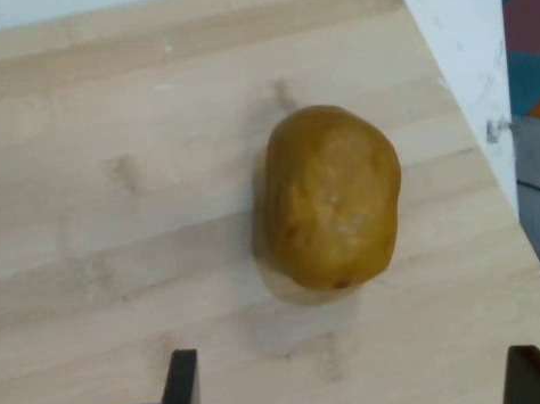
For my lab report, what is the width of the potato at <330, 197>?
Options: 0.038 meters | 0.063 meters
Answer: 0.063 meters
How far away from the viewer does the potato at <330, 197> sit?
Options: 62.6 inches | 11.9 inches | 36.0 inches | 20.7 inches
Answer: 11.9 inches
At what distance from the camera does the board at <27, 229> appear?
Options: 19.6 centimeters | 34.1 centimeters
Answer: 34.1 centimeters
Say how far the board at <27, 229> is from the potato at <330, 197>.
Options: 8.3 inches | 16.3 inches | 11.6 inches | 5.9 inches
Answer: 5.9 inches
